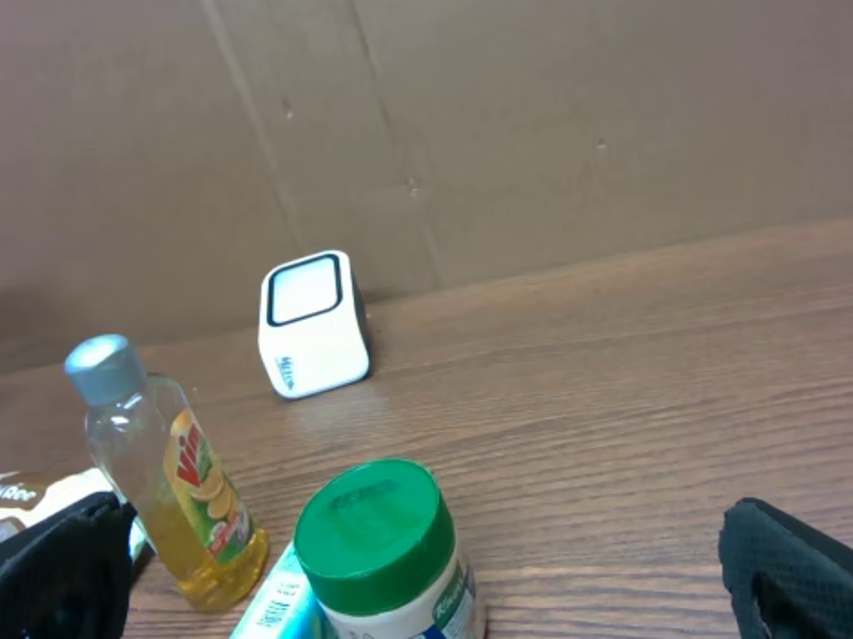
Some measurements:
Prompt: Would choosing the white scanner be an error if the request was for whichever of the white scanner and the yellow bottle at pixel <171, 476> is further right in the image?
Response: no

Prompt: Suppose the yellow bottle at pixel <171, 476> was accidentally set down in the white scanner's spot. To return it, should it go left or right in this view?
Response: left

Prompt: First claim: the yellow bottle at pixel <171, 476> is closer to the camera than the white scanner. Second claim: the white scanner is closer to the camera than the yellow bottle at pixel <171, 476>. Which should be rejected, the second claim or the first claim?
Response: the second claim

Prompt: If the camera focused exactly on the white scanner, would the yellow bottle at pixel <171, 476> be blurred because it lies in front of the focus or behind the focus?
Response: in front of the focus

